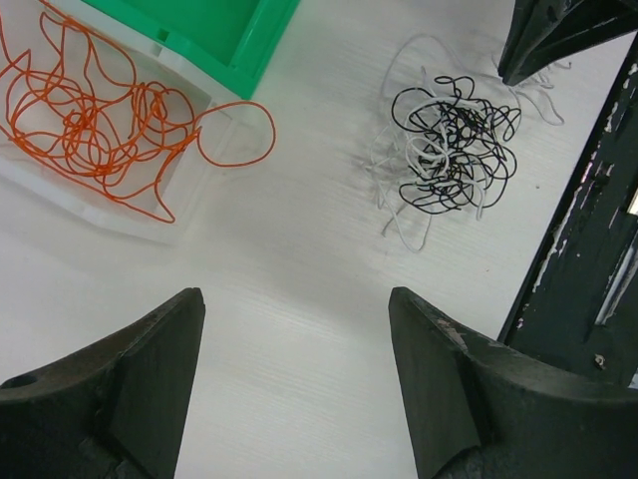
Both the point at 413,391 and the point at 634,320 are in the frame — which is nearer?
the point at 413,391

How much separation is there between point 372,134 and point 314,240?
0.099 meters

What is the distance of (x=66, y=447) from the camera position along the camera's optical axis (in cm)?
6.0

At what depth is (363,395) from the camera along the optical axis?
1.236ft

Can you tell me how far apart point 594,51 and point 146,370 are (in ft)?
1.350

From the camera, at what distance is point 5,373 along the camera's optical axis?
355 mm

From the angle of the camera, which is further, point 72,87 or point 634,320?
point 634,320

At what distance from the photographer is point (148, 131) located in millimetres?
336

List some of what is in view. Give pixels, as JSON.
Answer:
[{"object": "clear tray", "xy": [21, 179]}]

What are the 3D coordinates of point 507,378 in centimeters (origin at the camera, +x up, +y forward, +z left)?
(-2.3, 7.3, -3.2)

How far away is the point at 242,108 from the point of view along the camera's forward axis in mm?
312

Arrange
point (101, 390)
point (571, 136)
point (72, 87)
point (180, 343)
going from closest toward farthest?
point (101, 390) < point (180, 343) < point (72, 87) < point (571, 136)

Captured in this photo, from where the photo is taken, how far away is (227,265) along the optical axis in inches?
14.04

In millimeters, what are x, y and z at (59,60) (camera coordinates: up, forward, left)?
(140, 326, 203)

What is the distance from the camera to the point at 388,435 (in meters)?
0.382

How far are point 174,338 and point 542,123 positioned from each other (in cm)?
35.3

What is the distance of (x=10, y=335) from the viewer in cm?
35.2

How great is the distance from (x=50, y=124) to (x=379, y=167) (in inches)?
10.45
